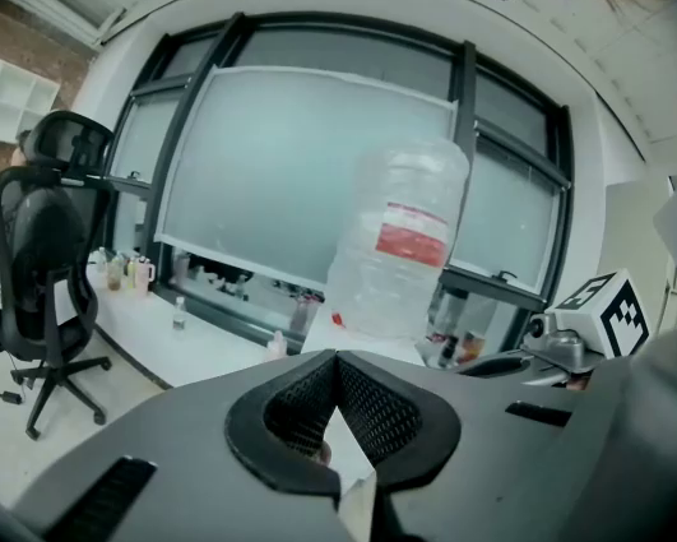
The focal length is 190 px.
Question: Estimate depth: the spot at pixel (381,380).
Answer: The spot at pixel (381,380) has a depth from the camera of 3.1 inches.

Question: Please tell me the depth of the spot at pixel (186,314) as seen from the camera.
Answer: In camera coordinates, the spot at pixel (186,314) has a depth of 38.7 inches.

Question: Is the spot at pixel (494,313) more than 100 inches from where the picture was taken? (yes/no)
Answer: No.

